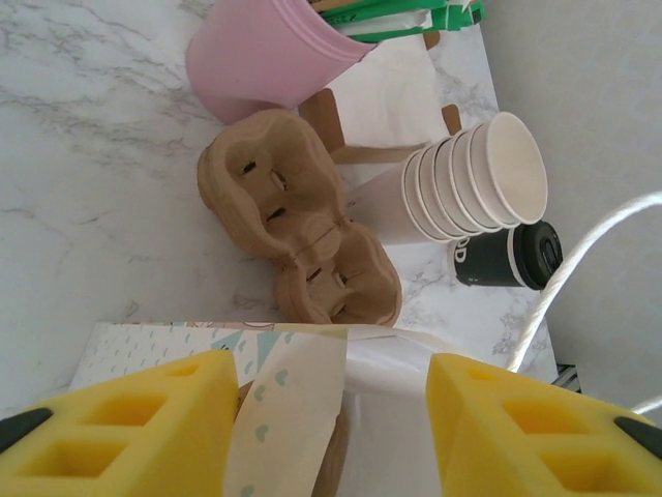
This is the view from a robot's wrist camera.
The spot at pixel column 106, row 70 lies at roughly 0.315 m from the camera.
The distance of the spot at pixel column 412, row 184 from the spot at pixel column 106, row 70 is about 0.261 m.
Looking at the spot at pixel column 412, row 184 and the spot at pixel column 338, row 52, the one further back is the spot at pixel column 412, row 184.
